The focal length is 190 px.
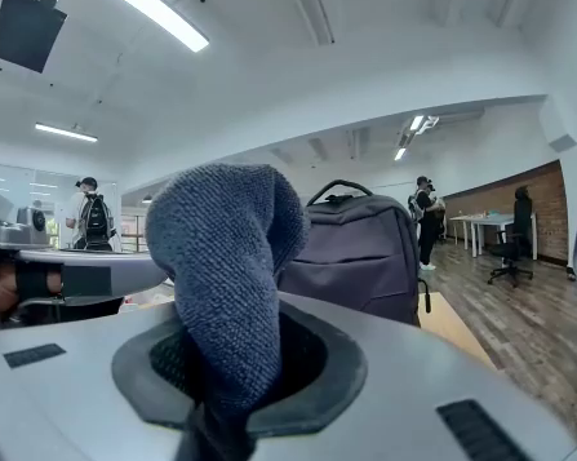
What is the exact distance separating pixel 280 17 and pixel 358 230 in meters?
2.85

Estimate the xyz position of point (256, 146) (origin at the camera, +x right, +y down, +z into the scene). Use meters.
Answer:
(-0.411, -1.129, 2.445)

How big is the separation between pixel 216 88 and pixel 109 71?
182.0cm

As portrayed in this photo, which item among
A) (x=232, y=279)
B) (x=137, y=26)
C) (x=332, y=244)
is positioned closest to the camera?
(x=232, y=279)

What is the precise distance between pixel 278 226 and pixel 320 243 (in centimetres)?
34.3

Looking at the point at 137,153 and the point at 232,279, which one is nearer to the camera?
the point at 232,279

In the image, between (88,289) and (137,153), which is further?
(137,153)

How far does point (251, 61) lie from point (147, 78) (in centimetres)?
174.4

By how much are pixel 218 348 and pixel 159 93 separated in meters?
4.05

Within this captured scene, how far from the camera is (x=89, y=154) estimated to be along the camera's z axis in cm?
275.7

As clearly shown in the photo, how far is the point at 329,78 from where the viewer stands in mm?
2029

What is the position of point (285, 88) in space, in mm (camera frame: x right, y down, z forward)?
(42, -1886, 2219)

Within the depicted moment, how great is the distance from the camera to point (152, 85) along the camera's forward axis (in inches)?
86.15

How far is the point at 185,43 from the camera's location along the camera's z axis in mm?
1125

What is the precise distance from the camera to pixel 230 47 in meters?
1.91

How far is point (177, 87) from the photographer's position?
2404 millimetres

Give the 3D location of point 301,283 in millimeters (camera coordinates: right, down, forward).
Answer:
(25, 97, 367)

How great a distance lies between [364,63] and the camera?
6.119ft

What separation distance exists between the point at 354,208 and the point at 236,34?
290.6 cm

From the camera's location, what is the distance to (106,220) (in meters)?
1.59

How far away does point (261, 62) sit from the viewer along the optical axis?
2231mm

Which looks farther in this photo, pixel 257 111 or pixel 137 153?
pixel 137 153

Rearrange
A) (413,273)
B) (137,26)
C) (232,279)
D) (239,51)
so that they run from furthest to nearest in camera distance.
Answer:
(239,51)
(137,26)
(413,273)
(232,279)
